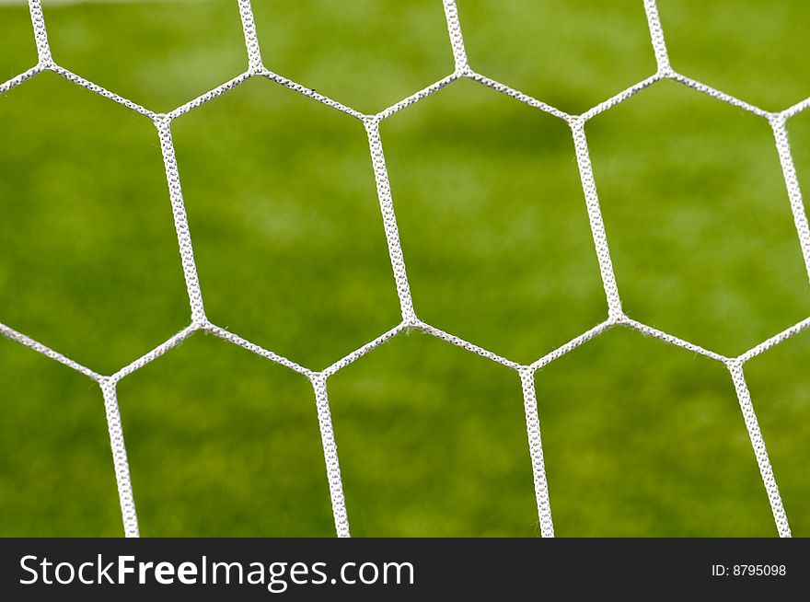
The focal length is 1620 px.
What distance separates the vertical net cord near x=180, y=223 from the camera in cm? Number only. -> 57.4
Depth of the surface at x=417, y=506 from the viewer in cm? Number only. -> 73.7
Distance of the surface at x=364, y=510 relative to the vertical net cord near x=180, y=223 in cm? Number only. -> 21.2
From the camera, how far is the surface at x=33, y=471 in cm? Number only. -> 74.5
